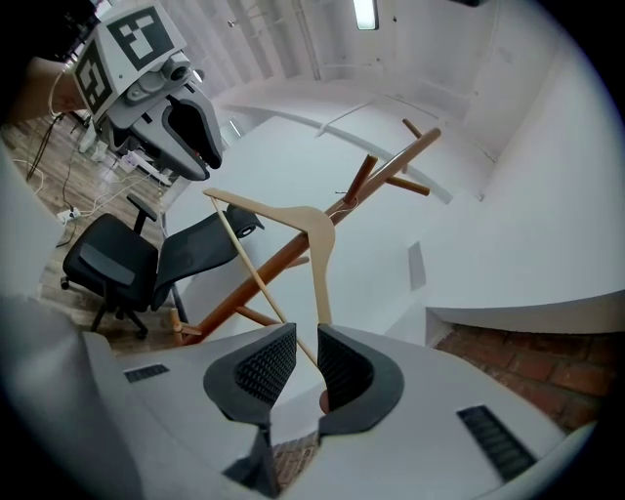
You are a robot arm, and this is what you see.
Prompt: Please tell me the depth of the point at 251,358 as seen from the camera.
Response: 2.4in

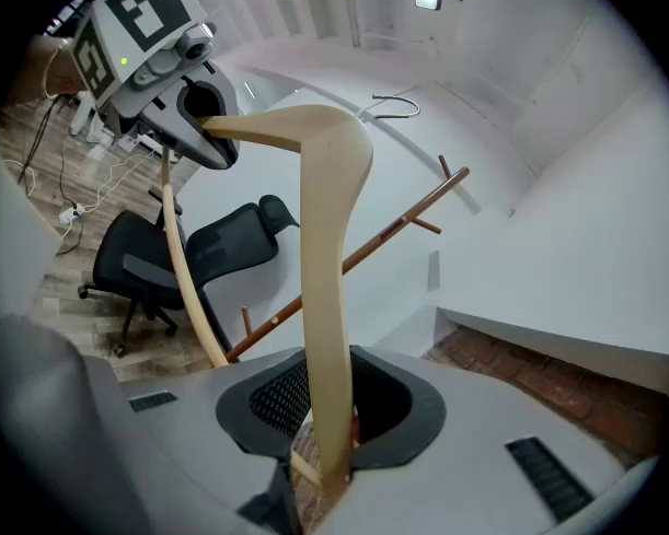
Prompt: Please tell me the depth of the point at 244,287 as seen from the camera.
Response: 43.1in

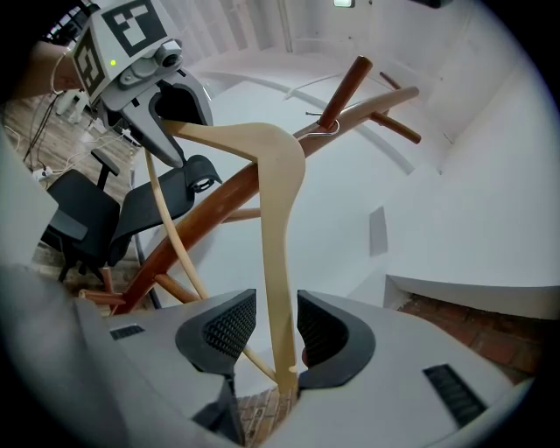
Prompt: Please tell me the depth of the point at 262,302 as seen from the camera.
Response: 23.0in

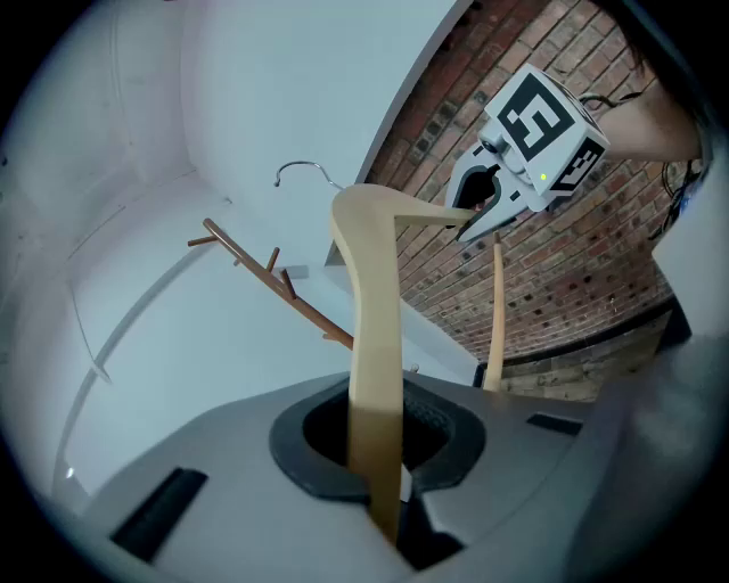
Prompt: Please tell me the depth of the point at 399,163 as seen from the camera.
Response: 20.6in

